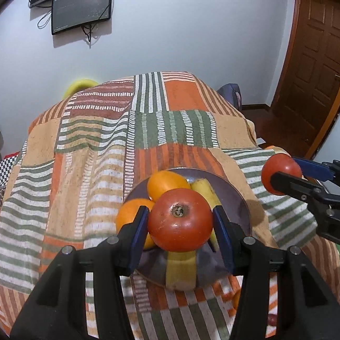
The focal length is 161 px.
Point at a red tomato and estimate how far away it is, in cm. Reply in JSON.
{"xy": [180, 219], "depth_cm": 9.7}
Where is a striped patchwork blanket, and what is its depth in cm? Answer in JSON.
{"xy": [89, 167], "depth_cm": 28.5}
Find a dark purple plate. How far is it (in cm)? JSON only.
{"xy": [234, 204], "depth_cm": 23.5}
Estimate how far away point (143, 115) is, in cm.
38.7
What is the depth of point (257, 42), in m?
1.130
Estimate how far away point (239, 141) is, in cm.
41.4
